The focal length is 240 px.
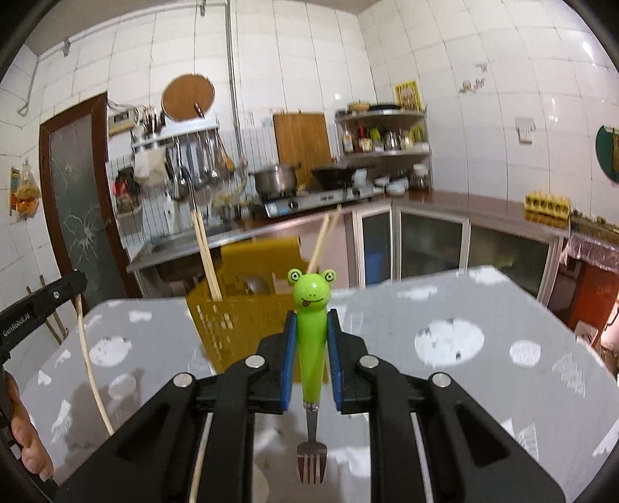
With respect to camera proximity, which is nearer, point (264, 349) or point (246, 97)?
point (264, 349)

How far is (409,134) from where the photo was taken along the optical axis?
1595 millimetres

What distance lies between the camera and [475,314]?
12.62 inches

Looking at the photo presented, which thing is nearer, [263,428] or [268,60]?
[263,428]

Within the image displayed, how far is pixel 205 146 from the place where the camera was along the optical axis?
51.73 inches

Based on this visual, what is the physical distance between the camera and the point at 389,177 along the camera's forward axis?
193.9 cm

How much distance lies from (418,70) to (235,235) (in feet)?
6.203

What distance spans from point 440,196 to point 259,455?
161.7 centimetres

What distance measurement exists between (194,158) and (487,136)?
1.958 m

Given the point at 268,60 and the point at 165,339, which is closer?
the point at 165,339

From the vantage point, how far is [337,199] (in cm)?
132.5

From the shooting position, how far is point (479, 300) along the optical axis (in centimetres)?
35.2

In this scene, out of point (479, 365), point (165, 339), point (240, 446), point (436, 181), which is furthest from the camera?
point (436, 181)

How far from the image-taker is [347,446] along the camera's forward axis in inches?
6.98

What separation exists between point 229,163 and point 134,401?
1.440 meters

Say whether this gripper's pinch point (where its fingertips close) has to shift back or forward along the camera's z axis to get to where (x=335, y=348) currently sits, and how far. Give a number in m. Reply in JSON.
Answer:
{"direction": "back", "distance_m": 0.041}

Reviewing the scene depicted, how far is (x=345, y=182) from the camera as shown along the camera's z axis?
145.7 cm

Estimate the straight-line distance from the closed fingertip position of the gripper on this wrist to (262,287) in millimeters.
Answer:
194

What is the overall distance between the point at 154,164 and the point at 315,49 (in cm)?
158.6

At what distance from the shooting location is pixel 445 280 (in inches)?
16.98

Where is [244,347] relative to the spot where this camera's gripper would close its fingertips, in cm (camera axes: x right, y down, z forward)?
(-7.8, 7.2, 12.7)

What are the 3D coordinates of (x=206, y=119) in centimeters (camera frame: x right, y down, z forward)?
(-67.7, -87.9, 127.2)

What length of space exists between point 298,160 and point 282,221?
0.728 meters

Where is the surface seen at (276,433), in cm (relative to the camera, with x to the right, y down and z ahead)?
(-3.7, 19.2, 19.9)

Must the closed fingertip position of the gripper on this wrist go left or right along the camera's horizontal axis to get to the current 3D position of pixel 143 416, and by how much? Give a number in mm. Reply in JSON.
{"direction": "left", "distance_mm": 48}

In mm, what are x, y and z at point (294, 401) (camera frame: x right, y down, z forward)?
(-19, 174, 243)

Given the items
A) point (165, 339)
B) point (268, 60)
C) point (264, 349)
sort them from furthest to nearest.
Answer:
point (268, 60) → point (165, 339) → point (264, 349)
